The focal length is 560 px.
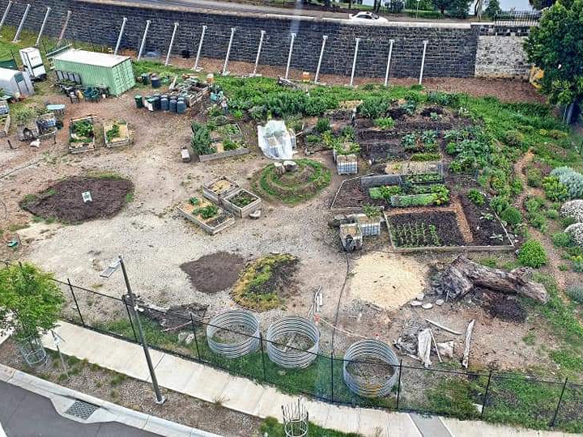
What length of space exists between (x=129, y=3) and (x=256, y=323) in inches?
1305

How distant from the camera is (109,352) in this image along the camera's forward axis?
19.1 metres

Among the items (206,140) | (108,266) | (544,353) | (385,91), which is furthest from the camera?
(385,91)

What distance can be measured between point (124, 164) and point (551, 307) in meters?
21.4

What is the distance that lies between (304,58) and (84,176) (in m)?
18.0

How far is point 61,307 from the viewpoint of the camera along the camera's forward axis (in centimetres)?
2079

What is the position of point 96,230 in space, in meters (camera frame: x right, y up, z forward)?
(-8.45, -0.51, 24.84)

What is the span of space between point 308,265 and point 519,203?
1064cm

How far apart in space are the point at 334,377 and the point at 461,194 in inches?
480

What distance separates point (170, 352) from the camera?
18988 mm

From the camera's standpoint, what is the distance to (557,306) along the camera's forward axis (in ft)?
64.7

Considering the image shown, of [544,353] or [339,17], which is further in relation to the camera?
[339,17]

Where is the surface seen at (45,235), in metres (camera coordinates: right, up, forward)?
(-10.50, -0.75, 24.57)

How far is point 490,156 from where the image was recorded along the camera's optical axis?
27932 mm

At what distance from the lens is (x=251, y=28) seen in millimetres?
40235

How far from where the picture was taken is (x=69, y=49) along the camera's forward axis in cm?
4207

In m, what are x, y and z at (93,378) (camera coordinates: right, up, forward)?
(-6.30, -5.10, 18.21)

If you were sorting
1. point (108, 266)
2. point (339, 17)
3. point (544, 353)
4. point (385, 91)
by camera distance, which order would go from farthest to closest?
point (339, 17) → point (385, 91) → point (108, 266) → point (544, 353)

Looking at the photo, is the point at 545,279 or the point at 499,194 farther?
the point at 499,194

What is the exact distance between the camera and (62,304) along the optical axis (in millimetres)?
20790

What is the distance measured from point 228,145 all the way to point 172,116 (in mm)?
5961

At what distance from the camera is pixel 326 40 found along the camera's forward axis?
1526 inches

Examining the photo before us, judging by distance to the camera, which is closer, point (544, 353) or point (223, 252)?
point (544, 353)
